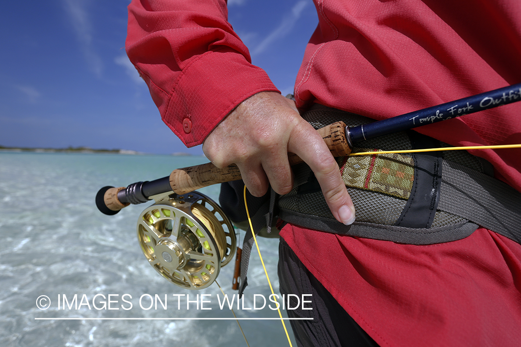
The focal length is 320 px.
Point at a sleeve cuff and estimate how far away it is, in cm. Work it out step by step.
Pixel: (211, 93)
Endpoints: (168, 126), (249, 63)
Apparent span = sqrt((249 - 168)^2 + (126 - 63)^2) = 103 px
Physical span ≈ 11.0 cm
Distance = focal length * physical span / apparent span = 320 * 11.0 / 103 = 34.2 cm
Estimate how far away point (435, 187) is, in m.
0.303
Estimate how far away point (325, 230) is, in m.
0.342
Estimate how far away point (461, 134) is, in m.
0.295
